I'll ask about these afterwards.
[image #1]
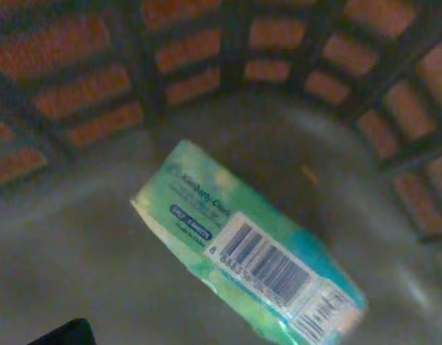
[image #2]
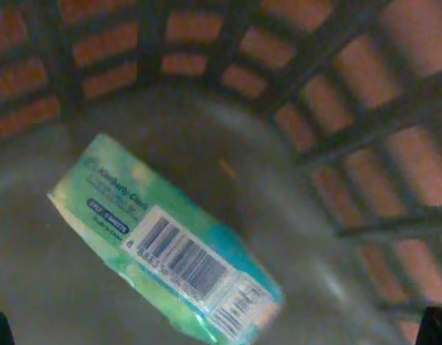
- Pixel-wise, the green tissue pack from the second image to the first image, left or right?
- Right
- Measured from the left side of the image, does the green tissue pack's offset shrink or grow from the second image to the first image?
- Grow
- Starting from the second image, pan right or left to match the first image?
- Left
